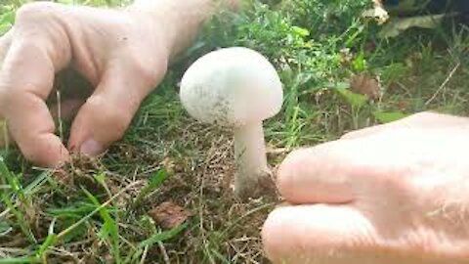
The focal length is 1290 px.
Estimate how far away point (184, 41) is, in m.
1.02
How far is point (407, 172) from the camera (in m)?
0.70
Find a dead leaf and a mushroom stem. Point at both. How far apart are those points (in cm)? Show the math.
Dead leaf: at (409, 23), depth ≈ 108.1 cm
Mushroom stem: at (249, 158), depth ≈ 86.0 cm
Difference in the image plane ≈ 17.5 cm
Depth difference = 108.1 − 86.0 = 22.1 cm
Distance = √(difference in the image plane² + depth difference²) = √(17.5² + 22.1²) = 28.2 cm
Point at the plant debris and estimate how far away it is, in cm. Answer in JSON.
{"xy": [169, 215], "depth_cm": 85.6}
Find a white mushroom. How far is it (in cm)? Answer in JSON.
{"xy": [236, 106], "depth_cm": 80.3}
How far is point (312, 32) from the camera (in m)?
1.08
